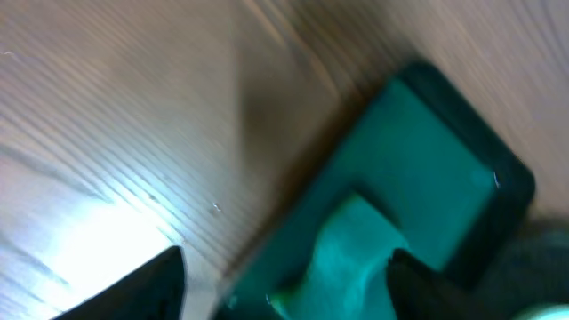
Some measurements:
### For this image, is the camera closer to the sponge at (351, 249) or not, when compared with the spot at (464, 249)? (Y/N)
Y

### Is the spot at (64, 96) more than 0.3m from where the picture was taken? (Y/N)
N

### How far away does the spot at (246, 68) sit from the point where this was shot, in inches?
approx. 9.2in

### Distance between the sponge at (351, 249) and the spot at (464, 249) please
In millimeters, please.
approx. 135mm

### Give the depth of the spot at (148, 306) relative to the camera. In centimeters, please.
approx. 7.2cm

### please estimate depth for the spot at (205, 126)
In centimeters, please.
approx. 22.9cm

